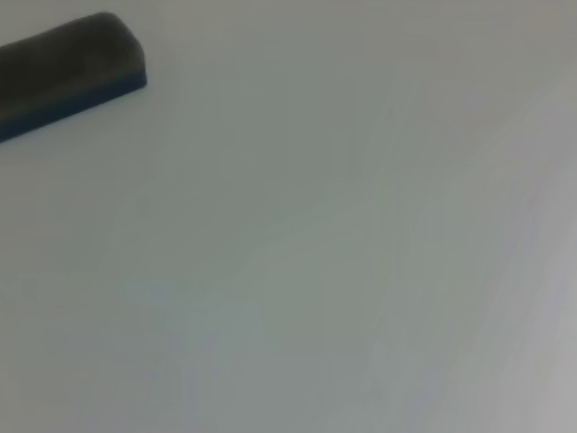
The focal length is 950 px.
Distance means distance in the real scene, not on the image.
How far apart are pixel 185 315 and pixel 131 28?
0.233 metres

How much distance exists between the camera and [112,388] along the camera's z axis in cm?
43.0

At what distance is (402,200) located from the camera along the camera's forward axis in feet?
1.659

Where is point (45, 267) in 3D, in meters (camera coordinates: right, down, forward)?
(-0.123, 0.026, 0.479)

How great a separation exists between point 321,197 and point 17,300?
0.165 metres

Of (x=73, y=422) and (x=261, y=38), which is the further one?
(x=261, y=38)

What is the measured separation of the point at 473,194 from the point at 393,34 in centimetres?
14.0

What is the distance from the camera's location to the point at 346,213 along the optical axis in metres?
0.501

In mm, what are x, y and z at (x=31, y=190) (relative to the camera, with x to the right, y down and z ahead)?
(-139, -14, 516)

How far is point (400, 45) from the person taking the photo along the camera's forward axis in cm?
59.2

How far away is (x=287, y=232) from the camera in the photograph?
492mm

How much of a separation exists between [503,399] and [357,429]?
0.220 feet

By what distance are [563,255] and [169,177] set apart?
21.1cm

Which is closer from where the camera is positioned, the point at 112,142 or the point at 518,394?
the point at 518,394

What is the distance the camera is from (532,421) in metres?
0.416

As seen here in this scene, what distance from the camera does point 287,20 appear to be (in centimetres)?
61.2

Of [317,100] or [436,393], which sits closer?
[436,393]

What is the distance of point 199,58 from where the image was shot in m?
0.589

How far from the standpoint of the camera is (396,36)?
598 mm

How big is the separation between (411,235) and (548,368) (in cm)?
9.9

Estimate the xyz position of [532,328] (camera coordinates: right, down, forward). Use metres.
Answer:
(0.115, 0.053, 0.449)
